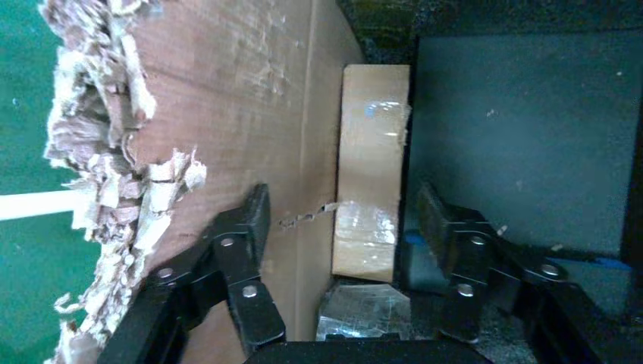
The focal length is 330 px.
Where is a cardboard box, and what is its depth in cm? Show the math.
Pixel: (376, 83)
Edge pixels: (365, 278), (378, 65)
Size in pixels = sqrt((378 - 365)^2 + (278 - 65)^2) = 213 px
Real size ≈ 18.1 cm
Depth = focal length * real size / size in pixels = 330 * 18.1 / 213 = 28.0 cm
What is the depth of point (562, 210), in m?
0.254
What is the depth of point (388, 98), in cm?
26.8
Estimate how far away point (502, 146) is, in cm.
25.9
